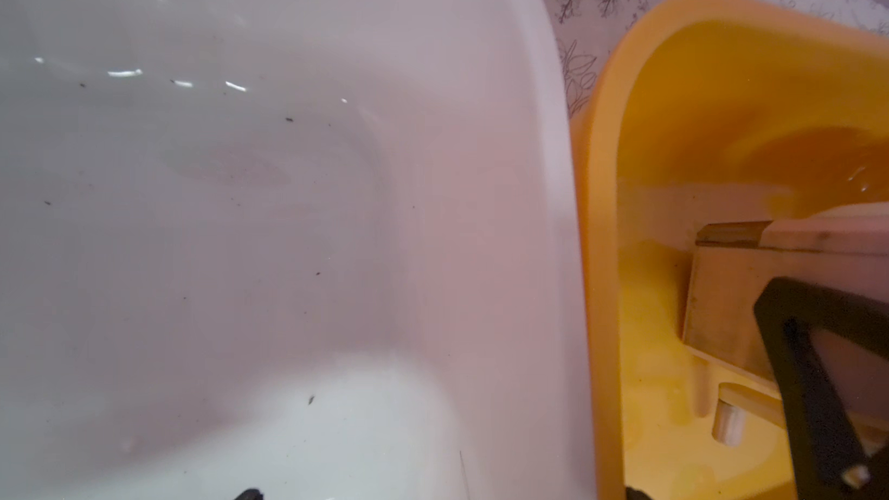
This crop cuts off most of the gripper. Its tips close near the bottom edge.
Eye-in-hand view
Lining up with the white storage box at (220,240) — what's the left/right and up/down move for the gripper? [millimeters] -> left by 73, then up by 49
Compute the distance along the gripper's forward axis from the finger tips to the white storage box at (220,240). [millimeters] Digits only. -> 49
